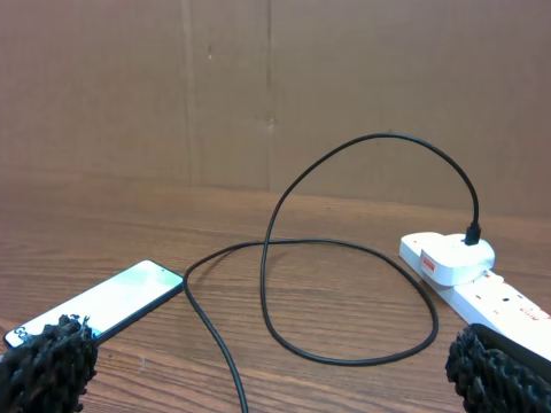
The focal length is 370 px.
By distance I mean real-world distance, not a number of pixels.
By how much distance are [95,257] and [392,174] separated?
0.450 metres

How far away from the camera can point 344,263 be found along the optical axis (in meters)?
0.457

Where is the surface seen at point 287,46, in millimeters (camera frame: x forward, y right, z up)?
(564, 19, 244)

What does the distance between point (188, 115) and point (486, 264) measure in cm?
50.3

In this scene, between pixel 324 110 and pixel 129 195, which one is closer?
pixel 324 110

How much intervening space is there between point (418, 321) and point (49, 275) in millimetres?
412

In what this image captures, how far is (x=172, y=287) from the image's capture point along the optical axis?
40.2cm

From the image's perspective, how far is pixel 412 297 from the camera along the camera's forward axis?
1.301 ft

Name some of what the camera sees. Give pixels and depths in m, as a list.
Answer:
- brown cardboard wall [285, 79]: 0.583 m

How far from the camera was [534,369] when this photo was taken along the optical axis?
69 millimetres

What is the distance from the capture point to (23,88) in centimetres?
70.3

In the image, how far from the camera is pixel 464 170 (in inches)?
22.43

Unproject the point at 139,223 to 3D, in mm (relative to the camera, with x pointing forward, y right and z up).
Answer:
(556, -202, -25)

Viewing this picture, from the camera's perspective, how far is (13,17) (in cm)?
65.3

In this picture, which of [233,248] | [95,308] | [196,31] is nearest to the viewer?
[95,308]

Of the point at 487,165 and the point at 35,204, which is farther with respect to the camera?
the point at 35,204

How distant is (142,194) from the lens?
25.58 inches

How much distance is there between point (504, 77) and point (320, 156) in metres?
0.284
